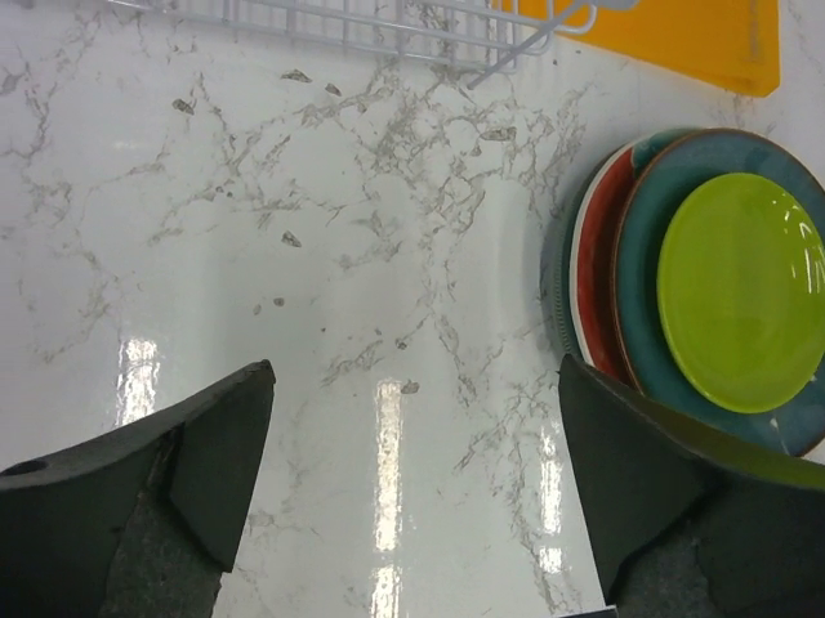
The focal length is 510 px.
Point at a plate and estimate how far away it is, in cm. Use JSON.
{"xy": [740, 283], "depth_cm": 32.4}
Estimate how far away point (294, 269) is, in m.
0.269
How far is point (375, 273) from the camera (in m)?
0.283
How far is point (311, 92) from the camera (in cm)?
27.9
